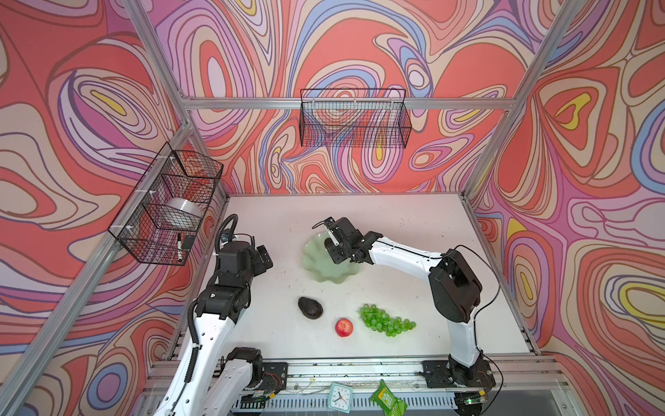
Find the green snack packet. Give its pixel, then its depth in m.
(383, 393), 0.708 m
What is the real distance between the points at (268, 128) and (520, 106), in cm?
94.4
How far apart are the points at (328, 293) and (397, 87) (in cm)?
78.1
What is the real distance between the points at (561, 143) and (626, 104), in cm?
17.2
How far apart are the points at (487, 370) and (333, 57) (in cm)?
109.1
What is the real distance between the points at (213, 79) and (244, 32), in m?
0.19
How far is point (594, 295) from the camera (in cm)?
65.9
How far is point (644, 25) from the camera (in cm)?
55.7
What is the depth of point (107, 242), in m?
0.61
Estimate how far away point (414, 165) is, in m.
1.17
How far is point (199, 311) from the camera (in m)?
0.49
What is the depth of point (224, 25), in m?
0.76
